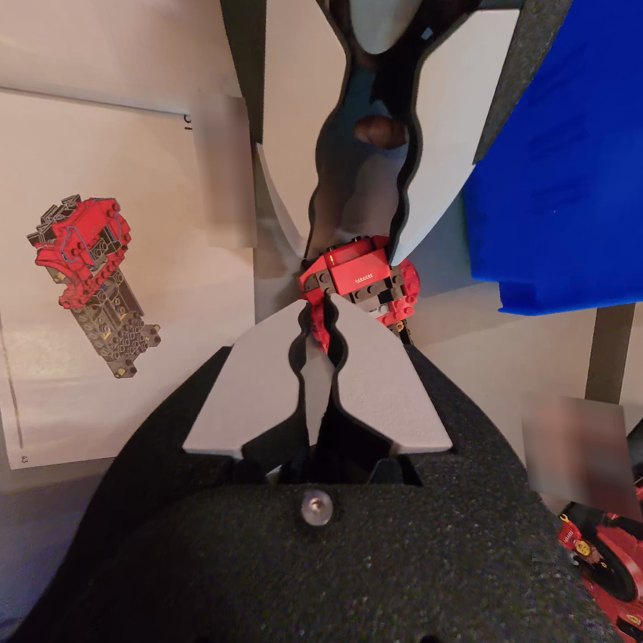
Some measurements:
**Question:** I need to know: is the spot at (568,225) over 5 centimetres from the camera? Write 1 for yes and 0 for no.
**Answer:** 1

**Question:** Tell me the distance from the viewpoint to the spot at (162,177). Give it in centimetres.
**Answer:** Looks like 13.9 centimetres.

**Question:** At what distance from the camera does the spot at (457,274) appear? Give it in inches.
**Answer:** Maybe 7.7 inches.

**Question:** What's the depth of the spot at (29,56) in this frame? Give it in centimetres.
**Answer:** Its depth is about 11.7 centimetres.

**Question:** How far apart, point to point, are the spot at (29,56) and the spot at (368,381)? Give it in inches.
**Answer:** Around 7.7 inches, point to point.

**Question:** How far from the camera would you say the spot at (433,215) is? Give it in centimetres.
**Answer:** The camera is 11.9 centimetres from the spot at (433,215).

